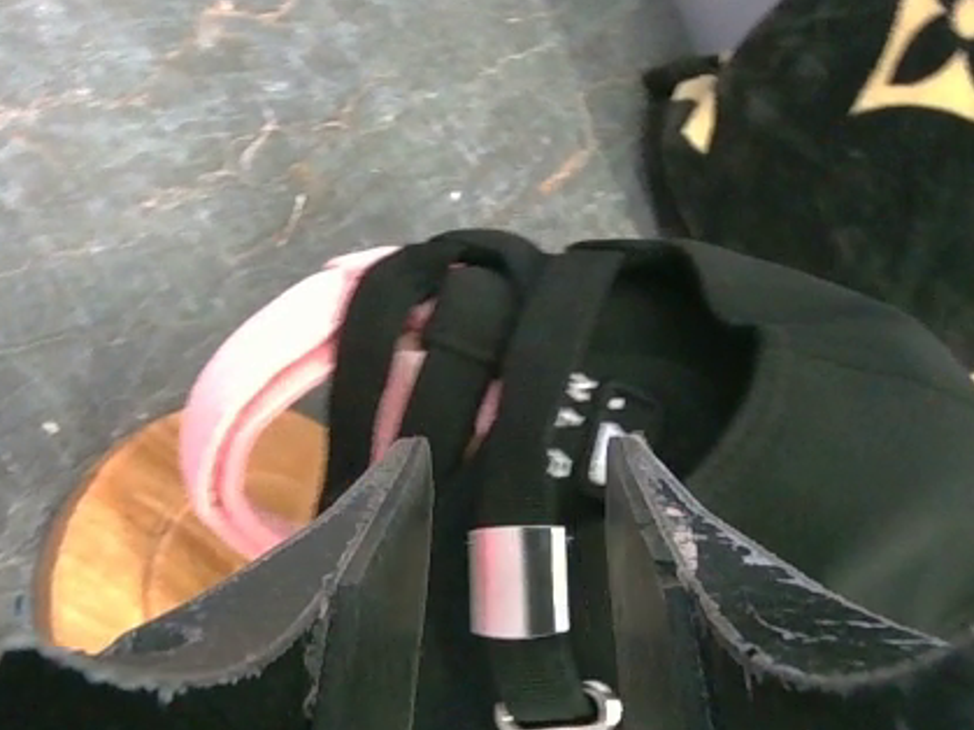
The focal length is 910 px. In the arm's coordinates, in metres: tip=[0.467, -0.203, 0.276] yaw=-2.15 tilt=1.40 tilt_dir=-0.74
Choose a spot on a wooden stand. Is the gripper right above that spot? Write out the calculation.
Wooden stand: at (129, 552)
Where the gripper would land: (41, 615)
Gap right in the picture ≈ 0.023 m
Gap up in the picture ≈ 0.025 m
Picture right, in the arm's axes = (cos(yaw), sin(yaw)) = (cos(-2.15), sin(-2.15)) = (-0.547, -0.837)
Picture up, in the arm's axes = (-sin(yaw), cos(yaw)) = (0.837, -0.547)
Move = gap right × picture right + gap up × picture up = 0.023 × (-0.547, -0.837) + 0.025 × (0.837, -0.547) = (0.008, -0.033) m
Goal = tip + move = (0.467, -0.203) + (0.008, -0.033) = (0.475, -0.236) m
Length of the move = √(0.008² + (-0.033)²) = 0.034 m
Lined up (within 0.02 m)? 0.034 ≥ 0.02, so no
